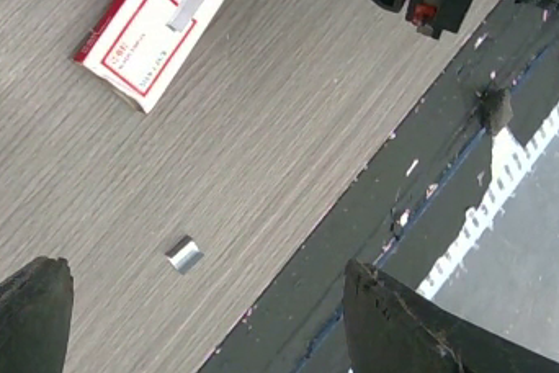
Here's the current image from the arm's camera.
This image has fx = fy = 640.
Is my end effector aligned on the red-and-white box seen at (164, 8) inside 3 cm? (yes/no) No
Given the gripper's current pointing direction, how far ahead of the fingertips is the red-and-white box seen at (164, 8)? 16.2 cm
